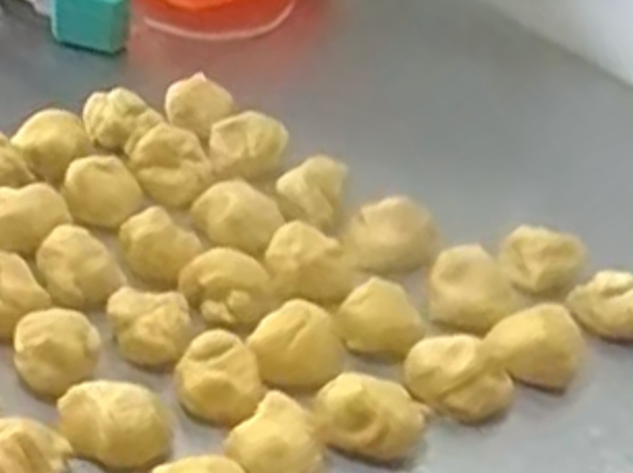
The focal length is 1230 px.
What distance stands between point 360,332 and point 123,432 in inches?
5.50

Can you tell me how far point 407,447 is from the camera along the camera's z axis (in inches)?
20.60

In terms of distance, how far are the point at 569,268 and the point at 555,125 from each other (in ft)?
0.668

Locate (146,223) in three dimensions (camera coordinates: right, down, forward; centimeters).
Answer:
(-8.2, -0.6, 59.6)

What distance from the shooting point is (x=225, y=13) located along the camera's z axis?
0.864m

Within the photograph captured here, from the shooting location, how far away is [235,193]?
2.120ft

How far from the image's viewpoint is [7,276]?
1.803 feet

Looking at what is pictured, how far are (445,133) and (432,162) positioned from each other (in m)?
0.033

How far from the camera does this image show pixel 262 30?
0.870m

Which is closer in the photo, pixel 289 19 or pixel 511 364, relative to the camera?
pixel 511 364

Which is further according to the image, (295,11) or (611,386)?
(295,11)

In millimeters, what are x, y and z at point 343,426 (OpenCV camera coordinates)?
(11, 80, 518)

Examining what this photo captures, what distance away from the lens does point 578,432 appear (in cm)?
55.5

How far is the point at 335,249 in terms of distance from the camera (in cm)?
61.3

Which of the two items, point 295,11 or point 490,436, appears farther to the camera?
point 295,11

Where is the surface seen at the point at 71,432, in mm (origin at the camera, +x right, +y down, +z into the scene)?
(-101, 81, 500)

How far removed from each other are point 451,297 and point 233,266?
0.108 meters

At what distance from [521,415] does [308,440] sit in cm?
11.9

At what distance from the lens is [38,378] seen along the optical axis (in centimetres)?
52.7

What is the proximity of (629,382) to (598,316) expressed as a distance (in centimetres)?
3.8

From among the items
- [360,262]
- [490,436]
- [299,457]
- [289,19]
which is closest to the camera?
[299,457]

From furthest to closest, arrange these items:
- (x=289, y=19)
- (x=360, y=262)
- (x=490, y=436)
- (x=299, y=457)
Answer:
(x=289, y=19), (x=360, y=262), (x=490, y=436), (x=299, y=457)

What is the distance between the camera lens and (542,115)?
0.825m
